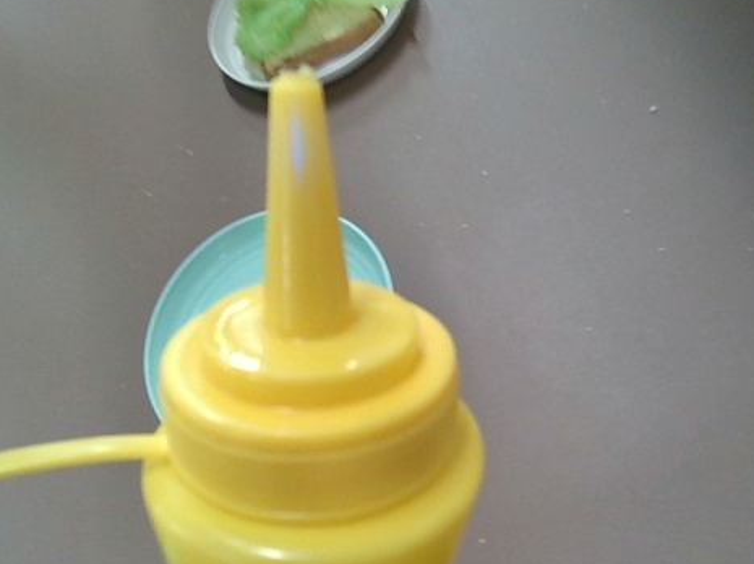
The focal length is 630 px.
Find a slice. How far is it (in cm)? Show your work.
Position in the image: (331, 31)
Edges: (261, 61), (375, 8)
Size in pixels = √((375 − 261)² + (61 − 8)²) = 126 px
Physical size ≈ 10.9 cm
Depth = focal length × physical size / size in pixels = 630 × 10.9 / 126 = 54.5 cm
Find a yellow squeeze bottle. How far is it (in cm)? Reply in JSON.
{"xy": [310, 493], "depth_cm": 7.9}
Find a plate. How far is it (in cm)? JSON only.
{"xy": [245, 72], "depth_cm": 56.1}
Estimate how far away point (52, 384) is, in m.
0.529
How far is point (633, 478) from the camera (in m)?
0.366
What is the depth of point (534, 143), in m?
0.468
